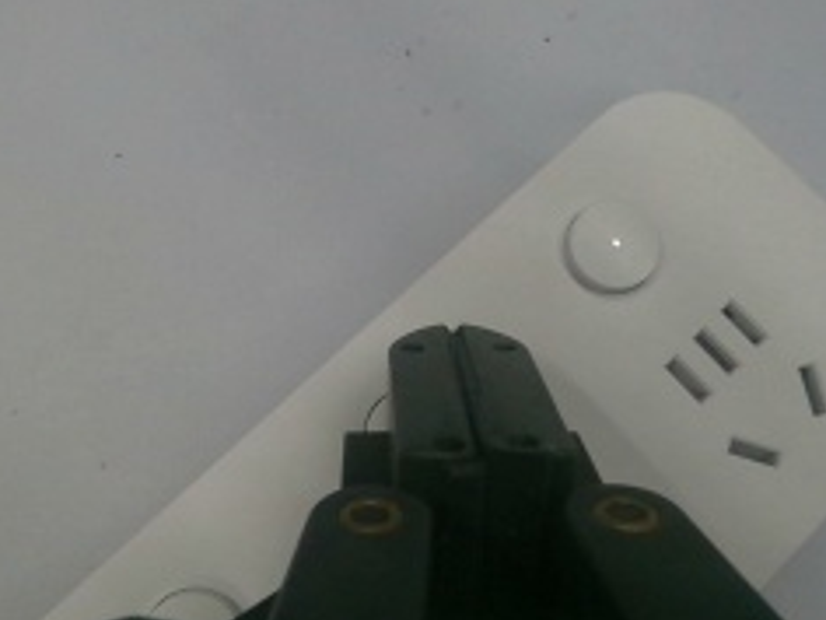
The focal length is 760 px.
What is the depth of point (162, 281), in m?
0.146
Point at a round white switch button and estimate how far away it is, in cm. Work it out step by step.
Pixel: (610, 243)
Edges: (565, 248), (659, 248)
Span in the image = 659 − 565 = 94 px
Physical span ≈ 1.5 cm
Distance from the camera = focal length × physical span / span in the image = 760 × 1.5 / 94 = 12.1 cm
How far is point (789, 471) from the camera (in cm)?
11.5
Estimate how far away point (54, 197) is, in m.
0.148
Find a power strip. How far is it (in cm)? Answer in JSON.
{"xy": [719, 324], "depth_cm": 11.9}
